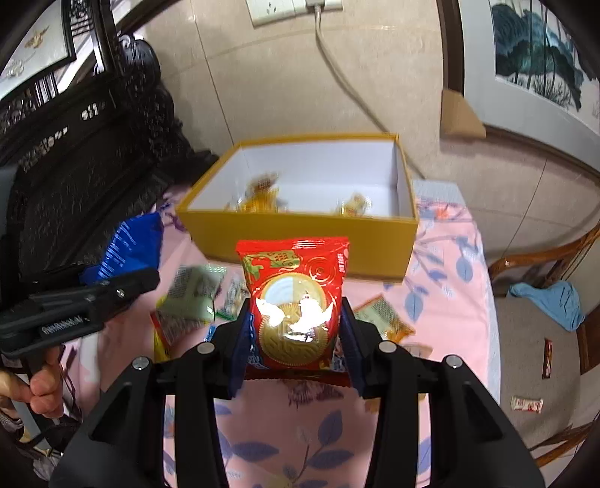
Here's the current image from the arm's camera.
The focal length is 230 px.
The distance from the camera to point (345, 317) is 10.2cm.
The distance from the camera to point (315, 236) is 26.2cm.
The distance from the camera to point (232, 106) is 43.7cm.
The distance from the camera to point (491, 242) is 50.7cm.
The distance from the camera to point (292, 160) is 44.7cm.
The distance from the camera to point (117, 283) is 11.6cm.
